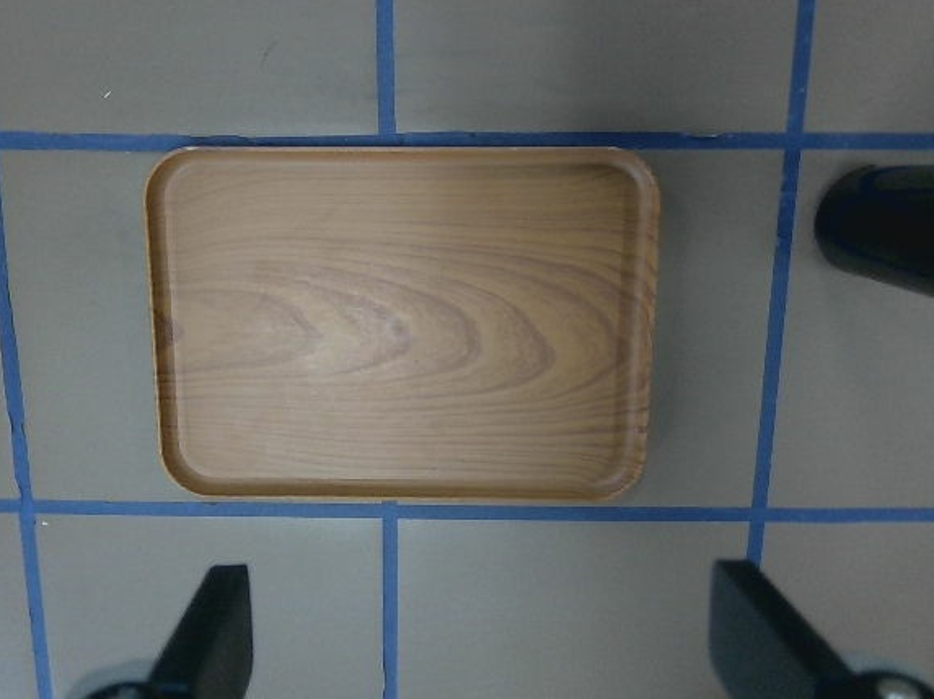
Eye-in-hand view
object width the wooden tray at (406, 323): 31.0 cm
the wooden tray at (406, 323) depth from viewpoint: 47.4 cm
